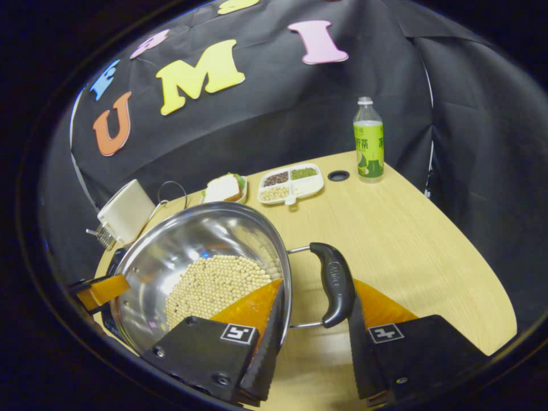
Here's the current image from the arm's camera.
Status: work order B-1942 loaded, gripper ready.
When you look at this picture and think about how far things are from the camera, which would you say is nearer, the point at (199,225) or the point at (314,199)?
The point at (199,225), I think.
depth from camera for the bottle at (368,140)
Estimated at 0.302 m.
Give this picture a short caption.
Gripper at a pot of beans
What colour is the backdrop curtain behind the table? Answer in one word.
Black
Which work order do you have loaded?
Work order B-1942 is loaded.
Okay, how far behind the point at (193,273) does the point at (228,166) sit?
Around 0.478 m, I think.
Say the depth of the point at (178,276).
The camera is 0.258 m from the point at (178,276).
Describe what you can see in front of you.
A metal pot with pale round beans sits on a wooden table with a divided tray, a bottle and a white appliance, in front of a dark backdrop with colourful letters.
